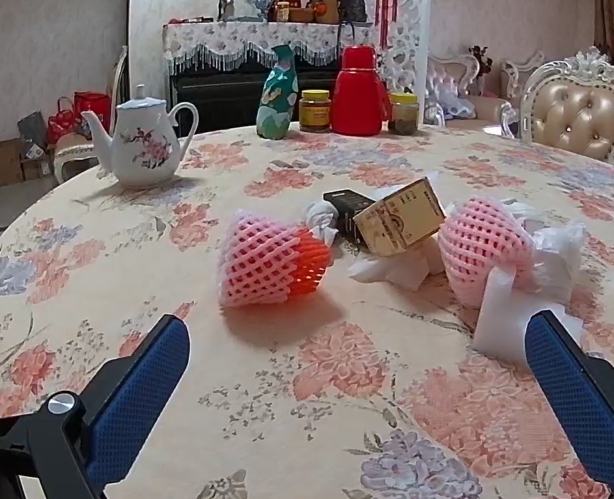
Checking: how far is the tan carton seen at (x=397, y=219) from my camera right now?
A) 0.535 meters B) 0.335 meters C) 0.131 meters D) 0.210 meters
B
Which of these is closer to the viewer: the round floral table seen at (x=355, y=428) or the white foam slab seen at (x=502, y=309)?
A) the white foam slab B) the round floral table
B
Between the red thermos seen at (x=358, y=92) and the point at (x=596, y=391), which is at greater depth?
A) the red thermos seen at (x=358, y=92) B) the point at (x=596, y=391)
A
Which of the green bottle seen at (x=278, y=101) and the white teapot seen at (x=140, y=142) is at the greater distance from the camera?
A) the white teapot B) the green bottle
B
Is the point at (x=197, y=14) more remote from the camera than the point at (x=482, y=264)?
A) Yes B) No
A
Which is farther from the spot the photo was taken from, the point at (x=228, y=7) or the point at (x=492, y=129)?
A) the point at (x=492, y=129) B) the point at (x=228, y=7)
A
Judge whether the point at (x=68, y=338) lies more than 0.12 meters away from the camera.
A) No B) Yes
B
